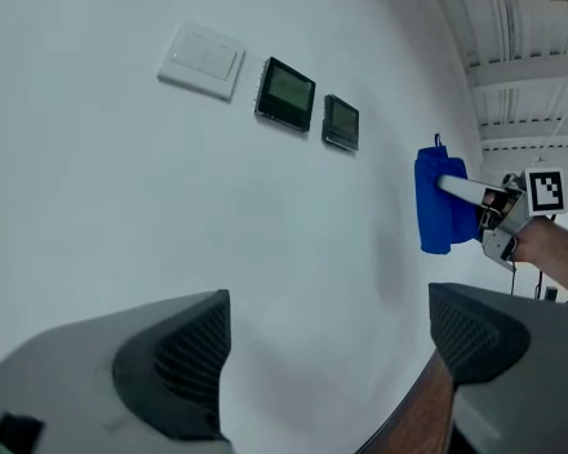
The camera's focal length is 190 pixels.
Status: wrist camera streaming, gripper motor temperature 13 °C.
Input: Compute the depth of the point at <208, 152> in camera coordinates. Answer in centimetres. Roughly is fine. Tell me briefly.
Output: In this image, the depth of the point at <208, 152> is roughly 21 centimetres.
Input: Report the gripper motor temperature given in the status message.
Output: The gripper motor temperature is 13 °C.
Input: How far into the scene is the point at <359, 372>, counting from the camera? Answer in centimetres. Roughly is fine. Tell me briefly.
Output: The distance from the camera to the point at <359, 372> is 42 centimetres.
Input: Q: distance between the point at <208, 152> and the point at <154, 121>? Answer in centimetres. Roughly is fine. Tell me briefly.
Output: As the crow flies, the point at <208, 152> to the point at <154, 121> is 7 centimetres.
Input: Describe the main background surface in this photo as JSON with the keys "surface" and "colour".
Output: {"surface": "wall", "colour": "white"}
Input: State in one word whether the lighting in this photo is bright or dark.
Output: Bright
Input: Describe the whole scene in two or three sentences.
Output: A wide-angle view looks past two dark, ridged gripper fingers towards a pale wall with a white switch plate and two small dark-framed display panels. On the right, a hand-worn or hand-held gripper with a black-and-white square marker holds a blue cloth-like item. Part of a white ceiling with beams shows in the upper right corner.
